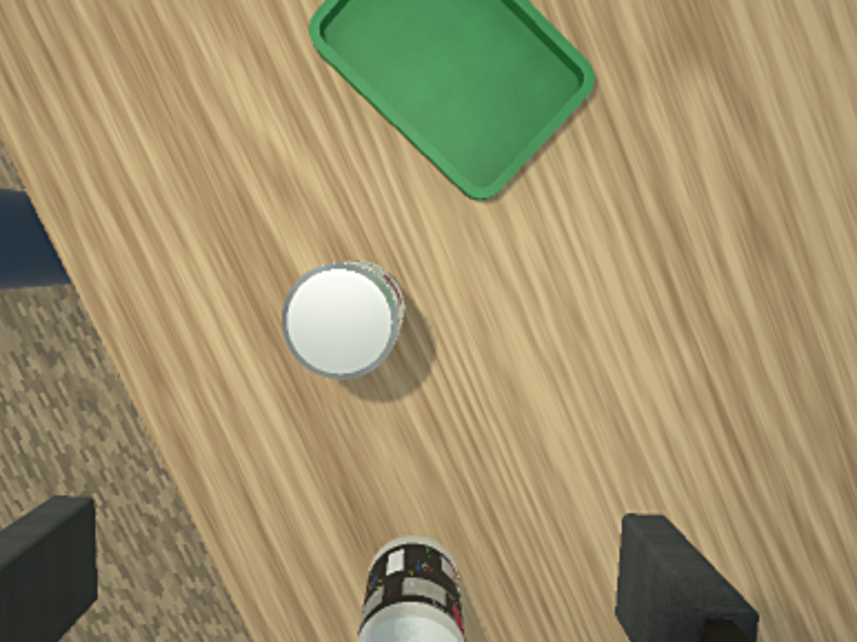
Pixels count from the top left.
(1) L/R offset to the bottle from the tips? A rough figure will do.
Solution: 0.01 m right.
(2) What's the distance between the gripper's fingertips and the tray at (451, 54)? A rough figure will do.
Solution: 0.42 m.
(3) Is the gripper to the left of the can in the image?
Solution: No.
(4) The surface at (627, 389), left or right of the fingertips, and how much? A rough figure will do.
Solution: 0.17 m right.
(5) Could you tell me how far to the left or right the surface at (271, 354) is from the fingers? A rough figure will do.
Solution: 0.09 m left.
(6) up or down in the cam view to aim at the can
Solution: Up.
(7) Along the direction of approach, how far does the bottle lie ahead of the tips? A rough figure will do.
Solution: 0.24 m.
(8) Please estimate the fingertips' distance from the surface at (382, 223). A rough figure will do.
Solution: 0.38 m.
